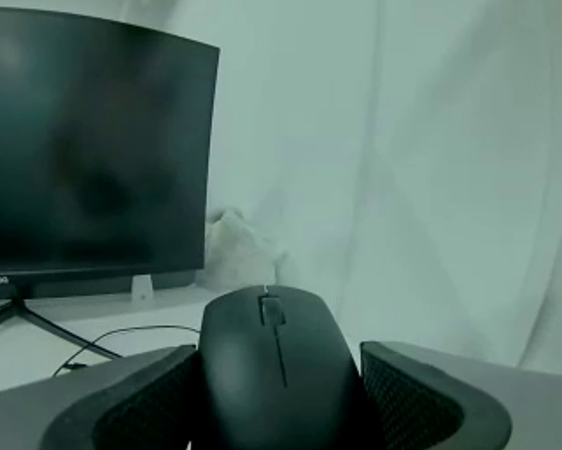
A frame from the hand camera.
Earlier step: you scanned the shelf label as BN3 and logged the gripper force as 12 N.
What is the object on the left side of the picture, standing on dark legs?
It is a curved computer monitor.
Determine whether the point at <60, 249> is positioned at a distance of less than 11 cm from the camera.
No
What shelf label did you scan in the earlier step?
The shelf label I scanned was BN3.
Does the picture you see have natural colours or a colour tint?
The picture has a greenish tint over everything.
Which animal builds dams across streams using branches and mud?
Beavers build dams across streams using branches and mud.
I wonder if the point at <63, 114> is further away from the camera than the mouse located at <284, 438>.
Yes
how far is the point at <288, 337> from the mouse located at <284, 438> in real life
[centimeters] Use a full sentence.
The direct distance between the mouse located at <284, 438> and the point at <288, 337> works out to 4 cm.
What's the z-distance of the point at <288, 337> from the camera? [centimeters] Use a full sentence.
The picture puts the point at <288, 337> at a depth of 10 cm.
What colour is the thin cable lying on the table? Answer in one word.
Black
